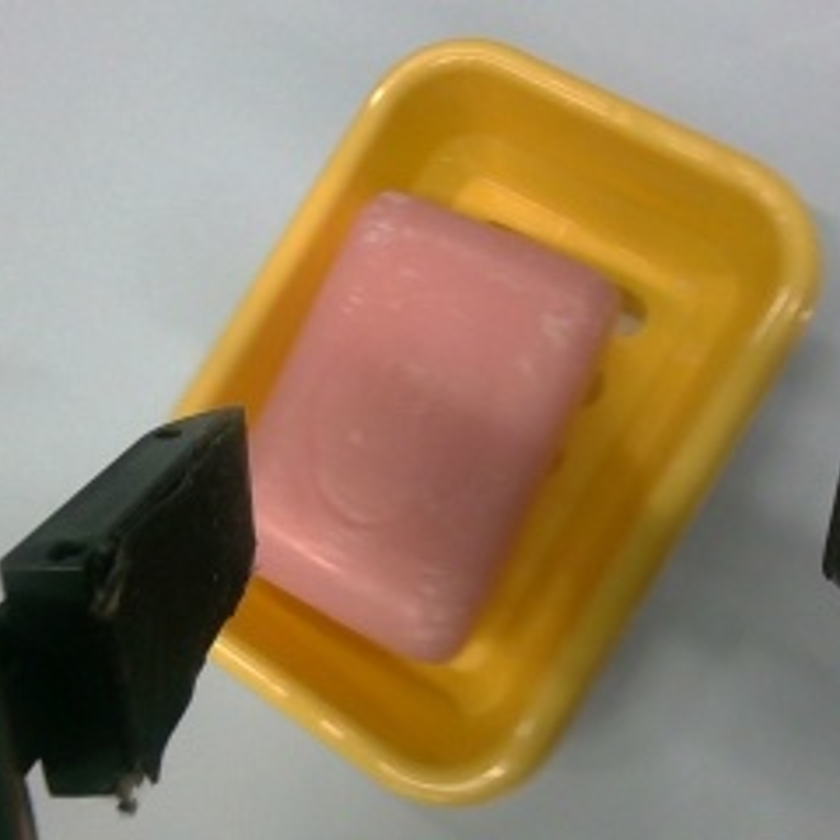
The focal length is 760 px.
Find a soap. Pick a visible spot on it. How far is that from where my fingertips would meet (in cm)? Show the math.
Where the fingertips would meet: pixel (524, 463), depth ≈ 11.2 cm
Soap: pixel (425, 421), depth ≈ 13.3 cm
Ahead = object depth - fingertip depth = 13.3 - 11.2 = 2.1 cm
Right of the fingertips ≈ -1.6 cm
Down from the fingertips ≈ -0.6 cm
Total distance = sqrt(ahead^2 + right^2 + down^2) = sqrt(2.1^2 + (-1.6)^2 + (-0.6)^2) = 2.7 cm
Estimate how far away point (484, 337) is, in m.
0.133
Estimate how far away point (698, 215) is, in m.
0.145
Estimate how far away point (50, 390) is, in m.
0.193
